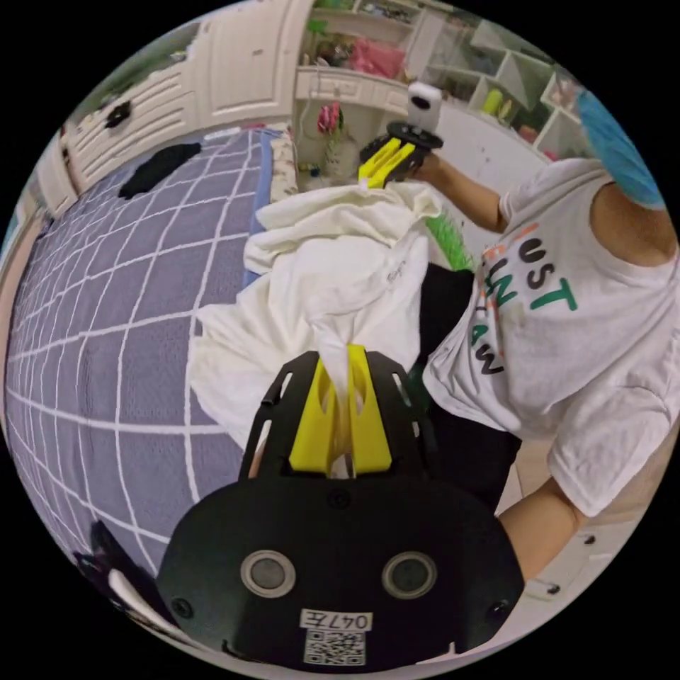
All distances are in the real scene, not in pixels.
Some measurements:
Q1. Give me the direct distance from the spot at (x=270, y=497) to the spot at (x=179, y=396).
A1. The direct distance between the spot at (x=270, y=497) and the spot at (x=179, y=396) works out to 36.5 cm.

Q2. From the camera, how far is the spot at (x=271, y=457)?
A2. The estimated depth of the spot at (x=271, y=457) from the camera is 6.1 cm.

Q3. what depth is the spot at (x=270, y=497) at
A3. The distance between the lens and the spot at (x=270, y=497) is 4.5 cm.

